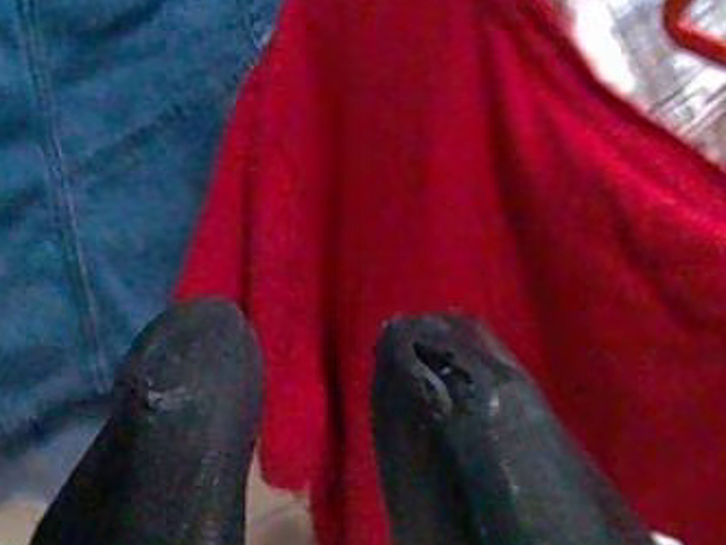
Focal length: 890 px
Prompt: Quick one: how much further out is point (709,296) than point (167,515)?
[A] 24.1 cm
[B] 12.4 cm
[C] 46.9 cm
[D] 6.4 cm
Response: A

Prompt: What is the direct line distance between point (95,101) and point (145,241)?
[A] 7.3 cm
[B] 11.0 cm
Response: A

Prompt: checking depth order, point (403,349) or point (95,101) nearer the camera?
[A] point (95,101)
[B] point (403,349)
Response: B

Prompt: How far from the camera would you say point (490,71) is?
[A] 67.3 cm
[B] 32.6 cm
Response: B

Prompt: Answer this for the image: point (191,484) closer to the camera than point (145,241)?
[A] No
[B] Yes
Response: B

